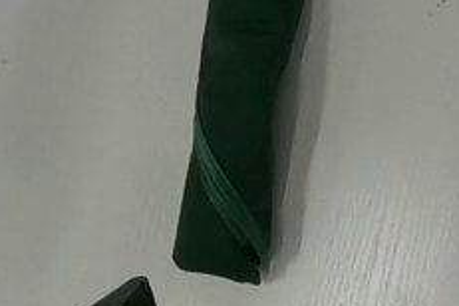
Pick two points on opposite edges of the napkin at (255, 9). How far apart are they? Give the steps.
Real size ≈ 4.3 cm
Edge pixels: (209, 3), (300, 15)
Size in the image = √((300 − 209)² + (15 − 3)²) = 92 px
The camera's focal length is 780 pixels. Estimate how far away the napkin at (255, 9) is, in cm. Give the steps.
Depth = focal length × real size / size in the image = 780 × 4.3 / 92 = 36.5 cm
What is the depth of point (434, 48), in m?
0.347
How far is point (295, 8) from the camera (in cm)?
36.7
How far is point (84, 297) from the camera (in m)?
0.437
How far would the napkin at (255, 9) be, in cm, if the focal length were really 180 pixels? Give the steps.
Depth = focal length × real size / size in the image = 180 × 4.3 / 92 = 8.4 cm
